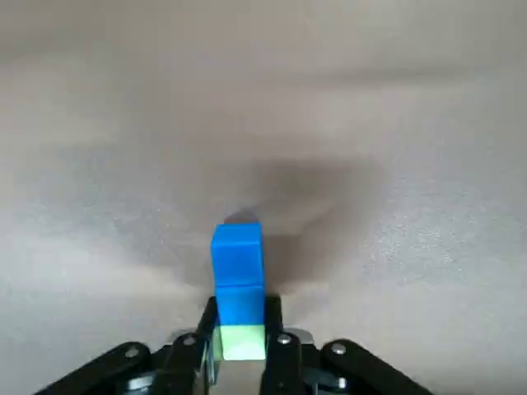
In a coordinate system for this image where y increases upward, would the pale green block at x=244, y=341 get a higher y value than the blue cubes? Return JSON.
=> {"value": "no"}
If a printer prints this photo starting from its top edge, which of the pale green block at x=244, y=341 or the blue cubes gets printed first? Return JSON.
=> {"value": "the blue cubes"}
